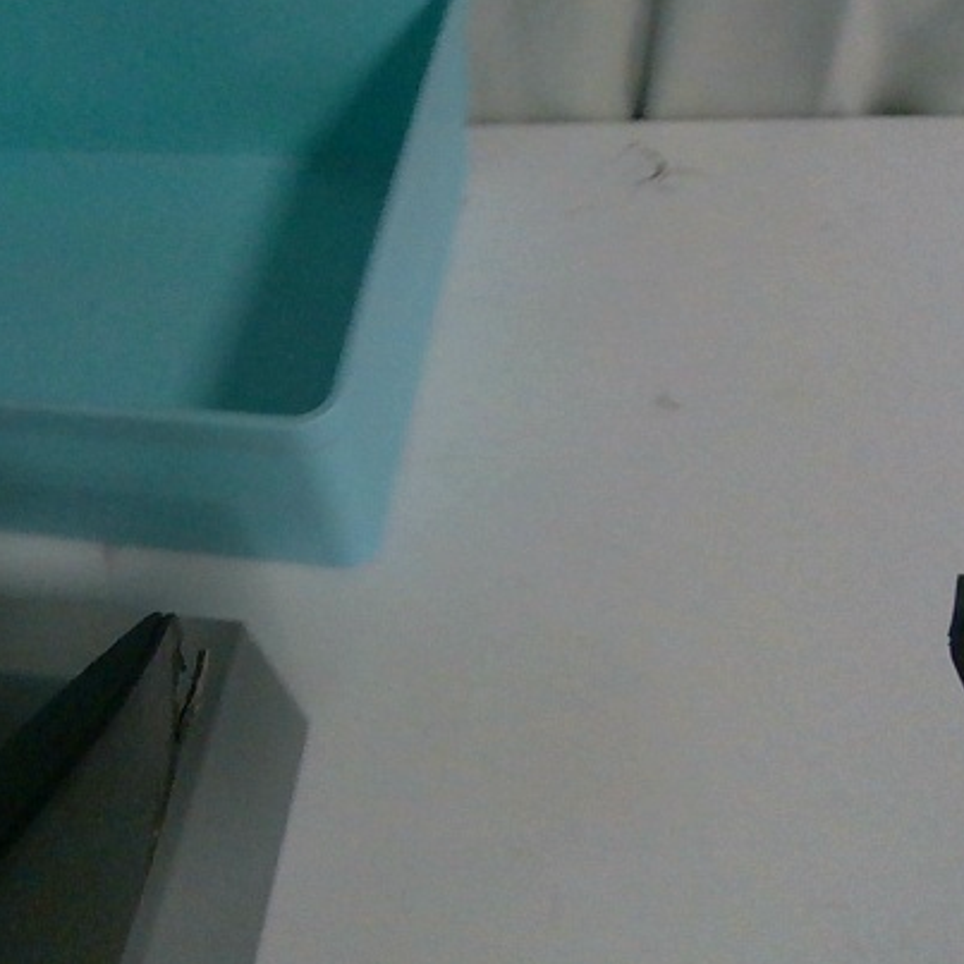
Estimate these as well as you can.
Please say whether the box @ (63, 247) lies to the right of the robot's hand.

No.

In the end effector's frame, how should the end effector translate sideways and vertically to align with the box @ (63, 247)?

Left 20.0 centimeters and down 9.5 centimeters.

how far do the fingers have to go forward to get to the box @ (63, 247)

36.5 centimeters.

